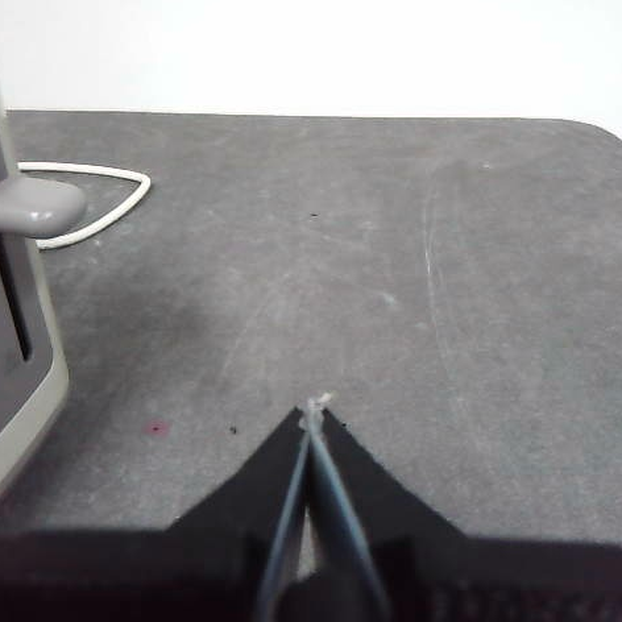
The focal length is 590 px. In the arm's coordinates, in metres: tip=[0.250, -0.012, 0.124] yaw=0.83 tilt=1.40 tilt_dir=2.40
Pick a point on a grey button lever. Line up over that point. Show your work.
Grey button lever: pixel (32, 206)
Spot straight below the gripper: below the image
Error right in the image ≈ -0.096 m
Error up in the image ≈ 0.086 m
Image right, in the arm's axes = (cos(yaw), sin(yaw)) = (cos(0.83), sin(0.83)) = (0.675, 0.738)
Image up, in the arm's axes = (-sin(yaw), cos(yaw)) = (-0.738, 0.675)
Move = error right * image right + error up * image up = -0.096 * (0.675, 0.738) + 0.086 * (-0.738, 0.675) = (-0.128, -0.013) m
Target = tip + move = (0.250, -0.012) + (-0.128, -0.013) = (0.122, -0.025) m
Distance to move = sqrt((-0.128)^2 + (-0.013)^2) = 0.129 m
Lined up before moving (within 0.02 m)? 0.129 >= 0.02, so no
